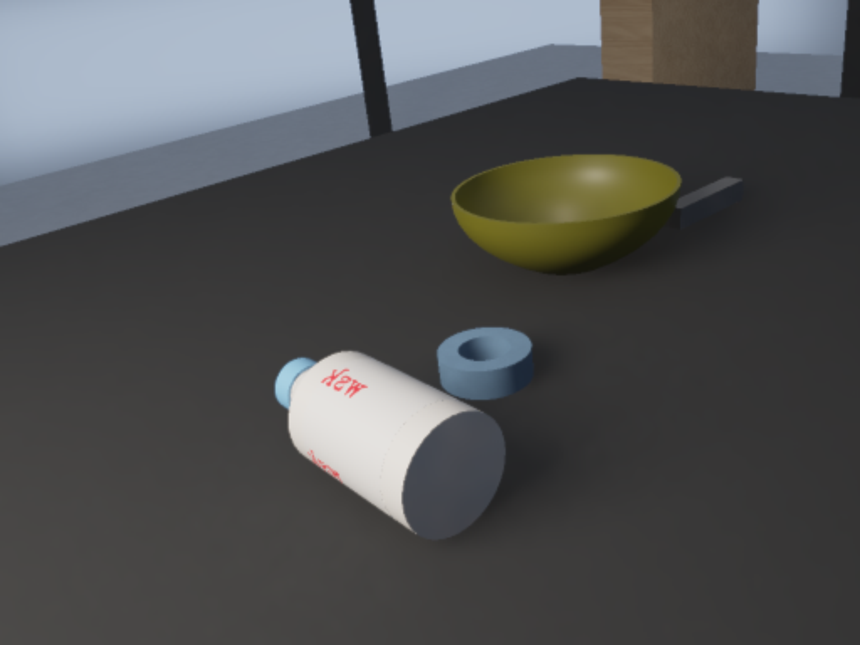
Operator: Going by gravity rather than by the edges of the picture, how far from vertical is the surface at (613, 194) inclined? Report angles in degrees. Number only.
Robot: 39
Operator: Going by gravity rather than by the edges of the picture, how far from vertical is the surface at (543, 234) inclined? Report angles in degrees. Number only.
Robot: 9
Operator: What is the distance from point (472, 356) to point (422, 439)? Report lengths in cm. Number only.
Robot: 17.7
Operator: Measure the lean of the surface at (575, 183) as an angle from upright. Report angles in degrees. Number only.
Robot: 31
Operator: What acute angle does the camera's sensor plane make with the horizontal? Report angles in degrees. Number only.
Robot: 65
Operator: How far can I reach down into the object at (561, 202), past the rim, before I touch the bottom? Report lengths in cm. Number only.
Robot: 5.8
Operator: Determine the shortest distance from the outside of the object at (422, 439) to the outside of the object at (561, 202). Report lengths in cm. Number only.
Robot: 17.8
